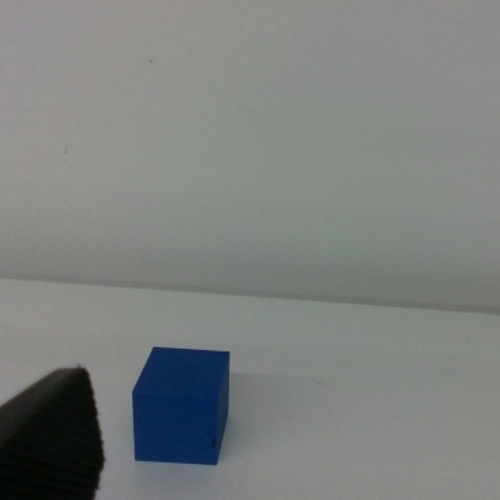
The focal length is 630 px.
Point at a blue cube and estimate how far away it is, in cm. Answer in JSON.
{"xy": [182, 388], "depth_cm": 37.2}
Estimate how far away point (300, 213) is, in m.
0.63
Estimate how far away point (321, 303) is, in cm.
61.2
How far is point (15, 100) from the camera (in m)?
0.59
